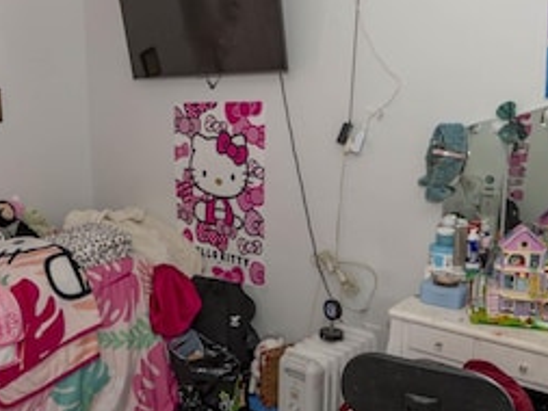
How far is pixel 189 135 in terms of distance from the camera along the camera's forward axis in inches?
119

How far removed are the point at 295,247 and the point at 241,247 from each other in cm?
30

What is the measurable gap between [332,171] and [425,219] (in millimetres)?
418

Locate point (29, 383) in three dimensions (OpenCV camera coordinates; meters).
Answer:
(-0.93, 0.68, 2.21)

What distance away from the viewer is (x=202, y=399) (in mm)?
2734

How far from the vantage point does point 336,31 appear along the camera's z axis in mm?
2517

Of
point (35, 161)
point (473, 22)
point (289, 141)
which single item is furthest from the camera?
point (35, 161)

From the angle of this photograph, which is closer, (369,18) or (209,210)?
(369,18)

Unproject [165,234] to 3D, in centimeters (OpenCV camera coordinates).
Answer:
(-57, 15, 311)

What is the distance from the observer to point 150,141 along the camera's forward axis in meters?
3.20

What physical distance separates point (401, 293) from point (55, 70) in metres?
2.16

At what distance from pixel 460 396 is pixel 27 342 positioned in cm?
149

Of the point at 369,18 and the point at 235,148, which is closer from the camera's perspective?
the point at 369,18

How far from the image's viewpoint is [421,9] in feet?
7.60

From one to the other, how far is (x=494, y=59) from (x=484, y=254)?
65 cm

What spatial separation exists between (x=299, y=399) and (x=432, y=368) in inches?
22.6

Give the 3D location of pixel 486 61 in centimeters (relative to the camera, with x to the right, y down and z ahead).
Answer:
(68, -48, 223)

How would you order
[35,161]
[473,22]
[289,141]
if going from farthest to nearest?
[35,161] → [289,141] → [473,22]

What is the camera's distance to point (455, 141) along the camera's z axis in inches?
90.2

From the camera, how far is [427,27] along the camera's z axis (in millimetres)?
2315

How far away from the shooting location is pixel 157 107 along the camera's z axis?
3.13m

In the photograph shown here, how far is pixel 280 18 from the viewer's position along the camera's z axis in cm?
246

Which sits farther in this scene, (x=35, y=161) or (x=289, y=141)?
(x=35, y=161)
